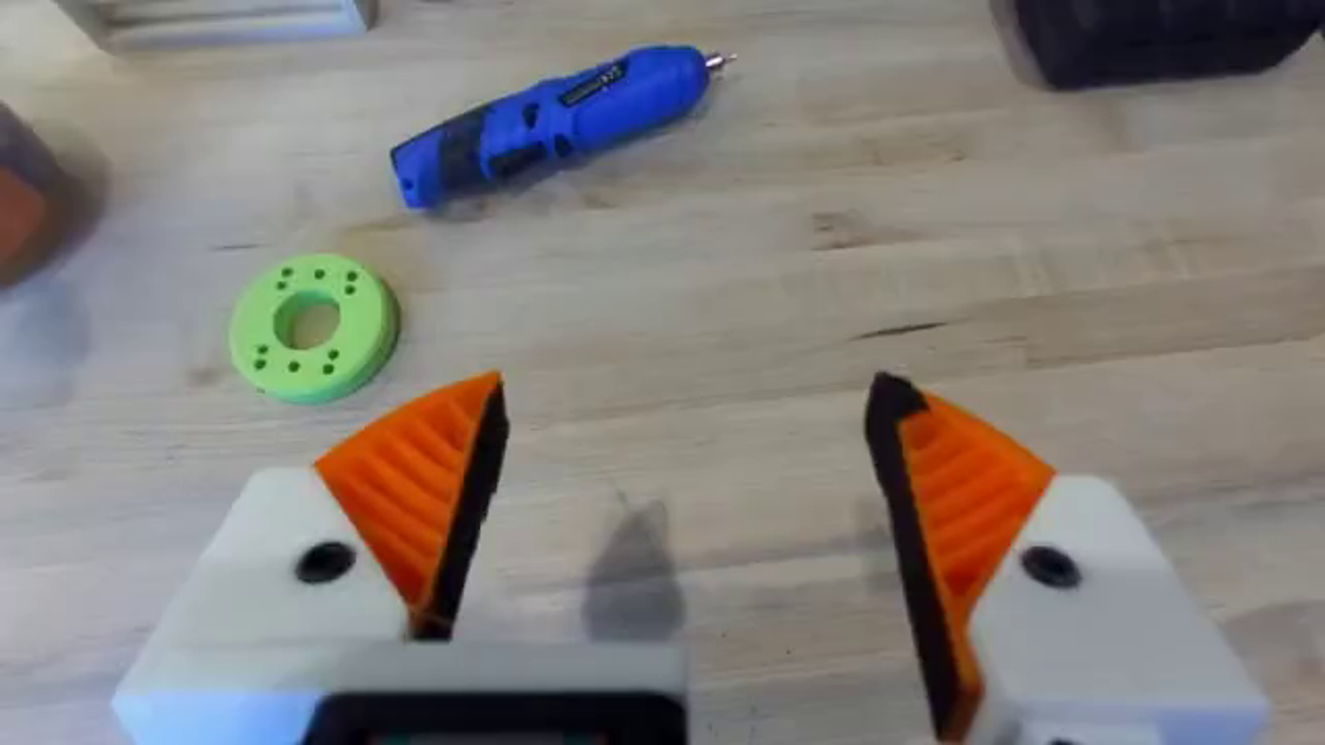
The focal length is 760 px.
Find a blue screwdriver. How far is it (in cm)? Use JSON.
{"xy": [549, 125], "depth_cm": 45.3}
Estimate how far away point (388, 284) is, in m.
0.45
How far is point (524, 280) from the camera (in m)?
0.46
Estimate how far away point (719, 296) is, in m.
0.45
